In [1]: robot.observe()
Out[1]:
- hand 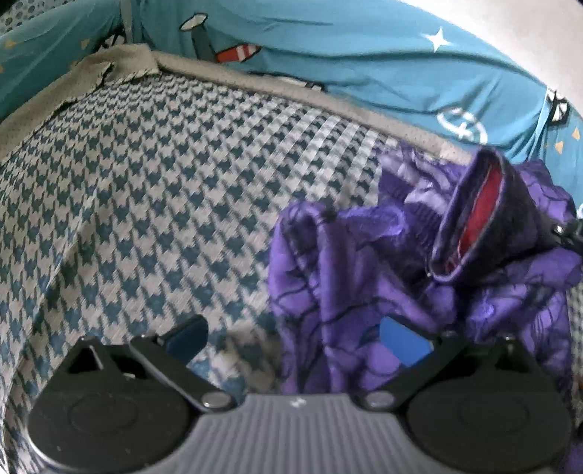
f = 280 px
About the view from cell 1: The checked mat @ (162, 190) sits 21.0 cm from the camera.
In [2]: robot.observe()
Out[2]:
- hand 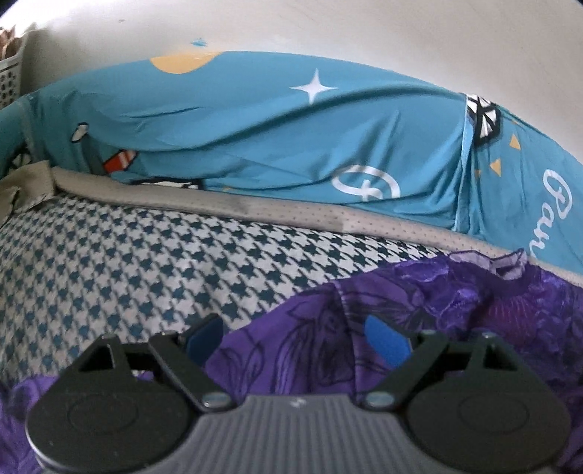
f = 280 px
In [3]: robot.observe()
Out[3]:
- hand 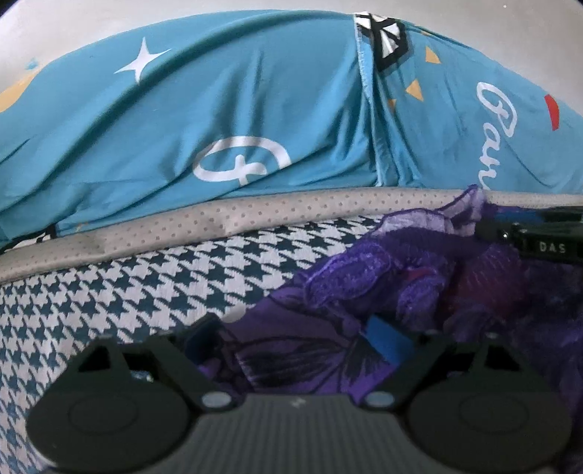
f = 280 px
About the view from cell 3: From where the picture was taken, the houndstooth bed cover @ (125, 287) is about 16.8 cm away.
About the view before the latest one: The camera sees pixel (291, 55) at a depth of 27.0 cm.
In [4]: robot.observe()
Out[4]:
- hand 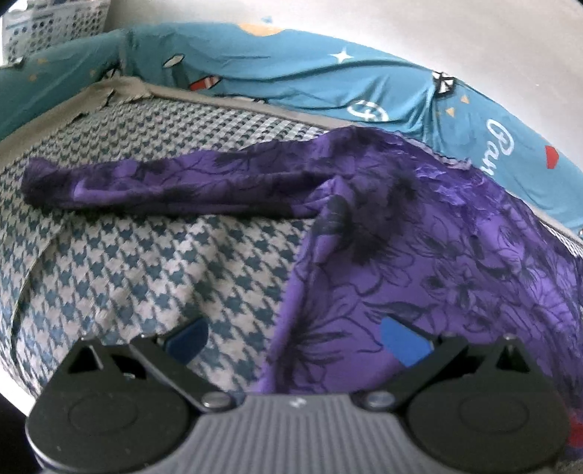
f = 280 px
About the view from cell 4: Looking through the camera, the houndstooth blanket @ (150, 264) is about 20.2 cm away.
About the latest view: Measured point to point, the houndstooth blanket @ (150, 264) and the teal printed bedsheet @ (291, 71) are 42.6 cm apart.
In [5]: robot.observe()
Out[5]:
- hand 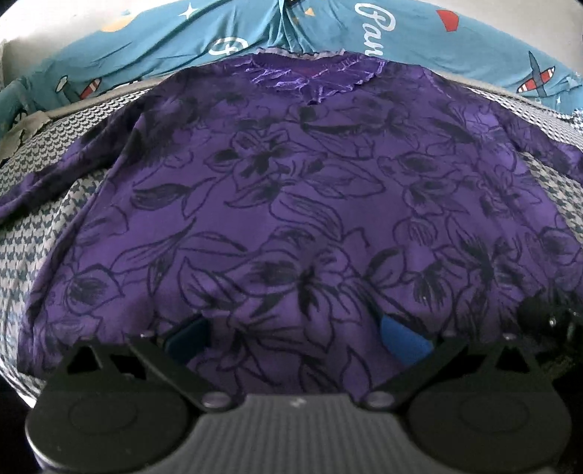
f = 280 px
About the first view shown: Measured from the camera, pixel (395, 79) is 29.5 cm away.
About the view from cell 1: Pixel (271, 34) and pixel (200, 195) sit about 26.3 cm from each other.
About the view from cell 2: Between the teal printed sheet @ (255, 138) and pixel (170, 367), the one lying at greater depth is the teal printed sheet @ (255, 138).
